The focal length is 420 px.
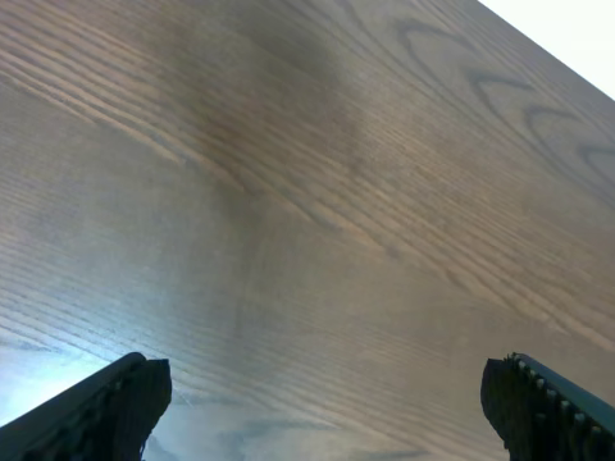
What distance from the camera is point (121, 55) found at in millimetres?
376

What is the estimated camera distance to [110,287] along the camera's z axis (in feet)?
1.174

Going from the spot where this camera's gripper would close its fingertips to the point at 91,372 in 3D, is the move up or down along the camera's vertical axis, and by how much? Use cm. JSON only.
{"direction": "down", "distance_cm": 8.2}

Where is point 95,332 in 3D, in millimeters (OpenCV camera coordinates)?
(-175, 84, 352)

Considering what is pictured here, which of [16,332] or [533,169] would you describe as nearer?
[16,332]

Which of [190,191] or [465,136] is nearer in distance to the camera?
[190,191]

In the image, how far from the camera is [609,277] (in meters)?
0.548

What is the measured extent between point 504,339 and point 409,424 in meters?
0.154

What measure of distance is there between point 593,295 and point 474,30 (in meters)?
0.381

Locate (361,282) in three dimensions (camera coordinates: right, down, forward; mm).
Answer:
(57, 54, 431)

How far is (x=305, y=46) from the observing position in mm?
433

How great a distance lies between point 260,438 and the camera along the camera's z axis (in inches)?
15.22

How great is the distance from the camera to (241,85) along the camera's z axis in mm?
408

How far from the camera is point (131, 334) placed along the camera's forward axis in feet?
1.181

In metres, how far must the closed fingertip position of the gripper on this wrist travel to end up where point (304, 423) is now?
0.341

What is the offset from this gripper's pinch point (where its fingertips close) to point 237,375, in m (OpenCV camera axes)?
(-0.067, 0.099, 0.289)

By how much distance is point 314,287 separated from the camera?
1.359 ft

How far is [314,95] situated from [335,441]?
0.349 m

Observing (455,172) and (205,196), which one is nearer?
(205,196)

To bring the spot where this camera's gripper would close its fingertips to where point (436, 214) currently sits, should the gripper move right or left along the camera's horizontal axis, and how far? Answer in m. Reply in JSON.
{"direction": "right", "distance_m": 0.143}

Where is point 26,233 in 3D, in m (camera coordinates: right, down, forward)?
(-0.225, 0.003, 0.342)

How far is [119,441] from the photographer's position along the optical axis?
0.087 meters

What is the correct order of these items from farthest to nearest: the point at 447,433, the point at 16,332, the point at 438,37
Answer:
1. the point at 438,37
2. the point at 447,433
3. the point at 16,332

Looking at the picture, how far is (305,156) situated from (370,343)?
203 mm

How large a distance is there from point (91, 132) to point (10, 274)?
13.1cm

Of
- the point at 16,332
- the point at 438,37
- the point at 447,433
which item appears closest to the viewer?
the point at 16,332

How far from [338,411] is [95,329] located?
0.775 feet
